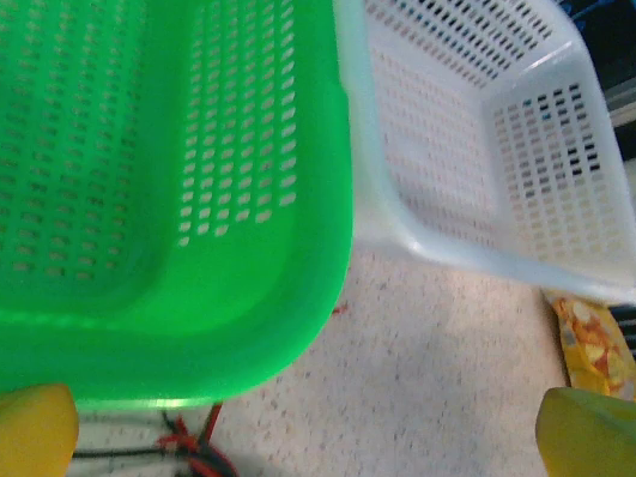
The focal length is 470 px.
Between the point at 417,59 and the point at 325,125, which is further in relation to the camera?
the point at 417,59

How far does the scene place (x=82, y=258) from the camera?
7.53 inches

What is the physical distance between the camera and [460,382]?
1.167 feet

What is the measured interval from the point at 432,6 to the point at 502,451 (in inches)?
14.23

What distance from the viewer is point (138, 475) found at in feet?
0.614

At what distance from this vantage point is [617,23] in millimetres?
533

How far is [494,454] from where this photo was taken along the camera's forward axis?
36.1cm

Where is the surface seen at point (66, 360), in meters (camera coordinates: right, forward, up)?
(-0.054, 0.097, -0.026)

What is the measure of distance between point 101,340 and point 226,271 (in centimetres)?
7.3

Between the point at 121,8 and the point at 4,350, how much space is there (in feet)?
0.664

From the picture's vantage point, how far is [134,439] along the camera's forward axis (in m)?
0.190

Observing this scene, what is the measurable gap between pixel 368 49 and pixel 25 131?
0.475ft

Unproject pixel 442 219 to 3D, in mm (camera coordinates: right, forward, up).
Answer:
(101, 385, 15)

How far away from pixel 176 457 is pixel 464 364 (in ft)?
0.792

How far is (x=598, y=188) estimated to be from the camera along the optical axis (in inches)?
16.44

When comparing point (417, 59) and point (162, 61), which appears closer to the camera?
point (162, 61)

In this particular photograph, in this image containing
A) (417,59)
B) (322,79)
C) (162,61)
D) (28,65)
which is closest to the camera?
(322,79)

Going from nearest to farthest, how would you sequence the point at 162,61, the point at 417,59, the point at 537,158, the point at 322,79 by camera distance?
the point at 322,79
the point at 162,61
the point at 417,59
the point at 537,158

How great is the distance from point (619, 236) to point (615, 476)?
1.277ft

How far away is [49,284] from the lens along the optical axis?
0.180 metres

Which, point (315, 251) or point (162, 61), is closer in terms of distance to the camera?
point (315, 251)

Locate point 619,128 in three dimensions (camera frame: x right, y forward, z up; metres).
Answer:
(0.416, 0.657, 0.151)

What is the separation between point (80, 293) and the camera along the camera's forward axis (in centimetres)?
18.8
